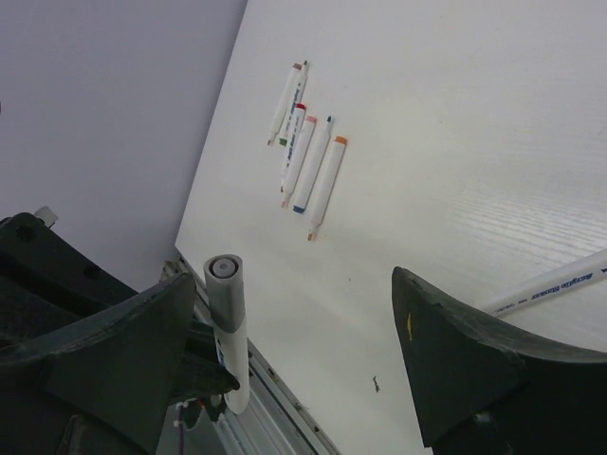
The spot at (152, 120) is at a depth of 69.2 centimeters.
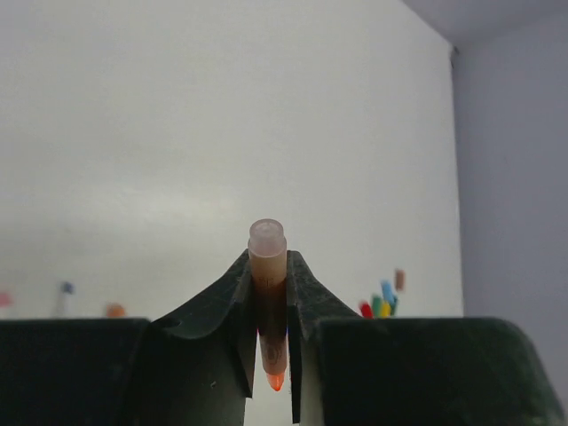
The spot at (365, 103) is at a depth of 49.2 centimeters.
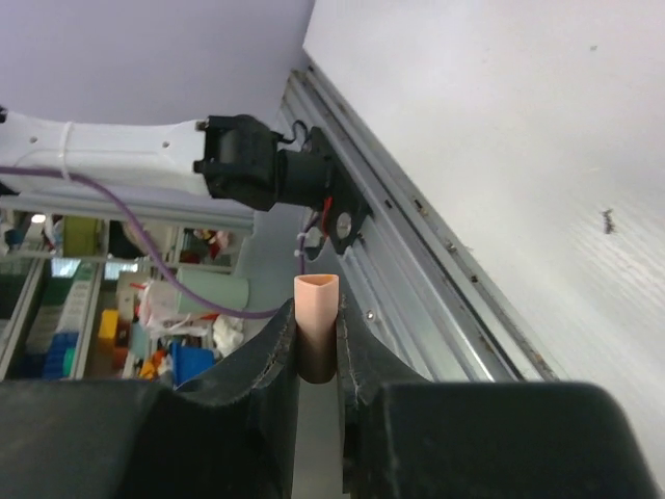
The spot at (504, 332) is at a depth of 24.3 centimeters.
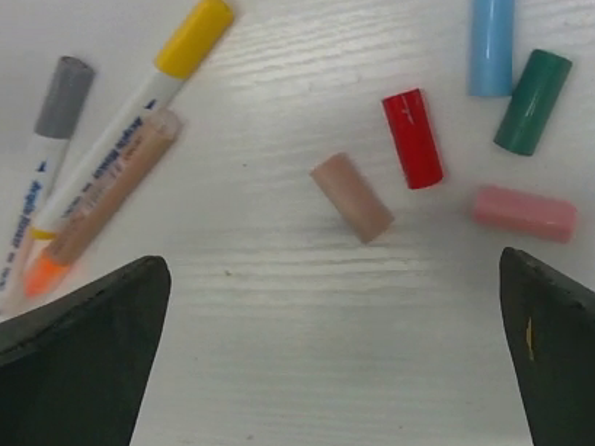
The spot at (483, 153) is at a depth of 17.5 centimeters.
